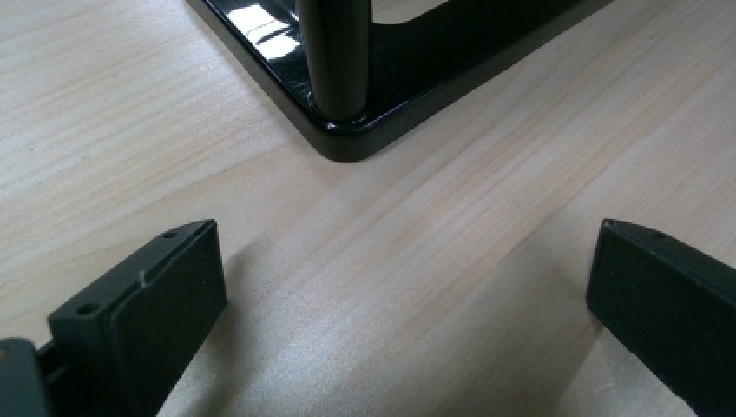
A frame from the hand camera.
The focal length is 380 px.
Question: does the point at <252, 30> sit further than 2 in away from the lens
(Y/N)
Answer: Y

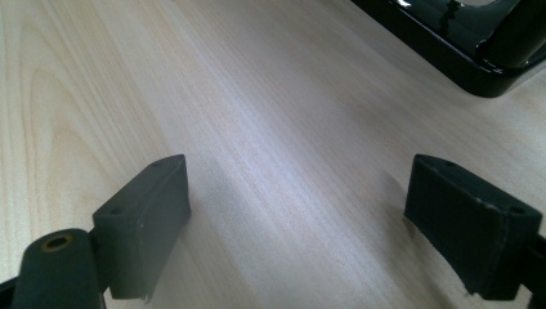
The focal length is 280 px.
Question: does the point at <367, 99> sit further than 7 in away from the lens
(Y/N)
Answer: N

